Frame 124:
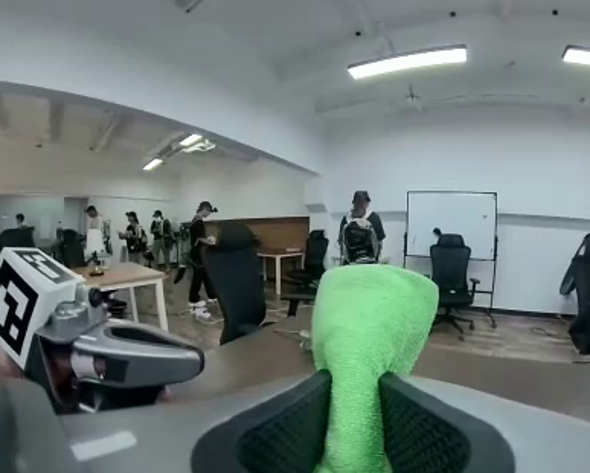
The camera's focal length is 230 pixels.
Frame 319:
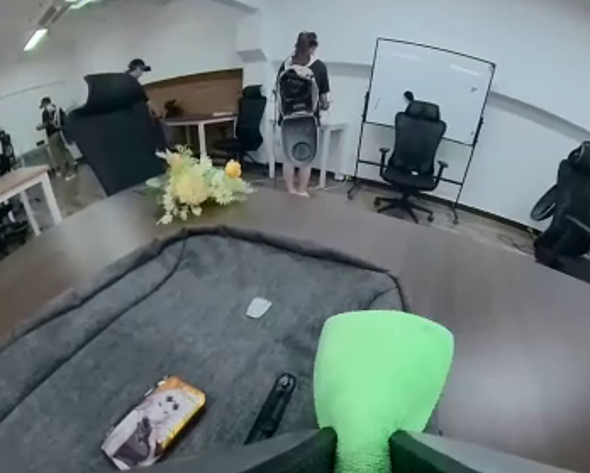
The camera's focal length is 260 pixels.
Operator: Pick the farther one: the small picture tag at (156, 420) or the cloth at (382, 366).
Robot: small picture tag
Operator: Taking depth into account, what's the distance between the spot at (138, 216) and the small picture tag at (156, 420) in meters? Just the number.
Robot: 0.5
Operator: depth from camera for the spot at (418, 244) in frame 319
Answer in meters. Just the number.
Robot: 0.4
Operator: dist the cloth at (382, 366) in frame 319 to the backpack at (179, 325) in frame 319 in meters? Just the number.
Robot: 0.2
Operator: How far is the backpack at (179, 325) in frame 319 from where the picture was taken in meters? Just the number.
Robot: 0.2
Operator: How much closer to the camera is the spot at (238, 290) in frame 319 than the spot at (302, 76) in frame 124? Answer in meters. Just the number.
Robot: 2.6
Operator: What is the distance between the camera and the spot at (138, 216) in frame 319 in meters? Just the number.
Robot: 0.5
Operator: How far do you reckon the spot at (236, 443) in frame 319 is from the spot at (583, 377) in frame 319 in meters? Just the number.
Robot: 0.4
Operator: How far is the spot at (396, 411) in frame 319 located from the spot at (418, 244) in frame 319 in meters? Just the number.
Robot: 0.4
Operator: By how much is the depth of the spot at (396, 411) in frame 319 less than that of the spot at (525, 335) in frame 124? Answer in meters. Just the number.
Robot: 1.5
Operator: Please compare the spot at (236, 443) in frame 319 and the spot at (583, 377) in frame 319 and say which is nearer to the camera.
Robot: spot at (236, 443) in frame 319
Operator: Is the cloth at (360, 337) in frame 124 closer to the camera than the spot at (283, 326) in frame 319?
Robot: Yes
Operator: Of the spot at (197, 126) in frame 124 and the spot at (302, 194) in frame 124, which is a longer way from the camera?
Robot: spot at (302, 194) in frame 124
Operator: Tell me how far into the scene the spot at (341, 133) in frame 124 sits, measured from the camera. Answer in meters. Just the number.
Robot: 3.8
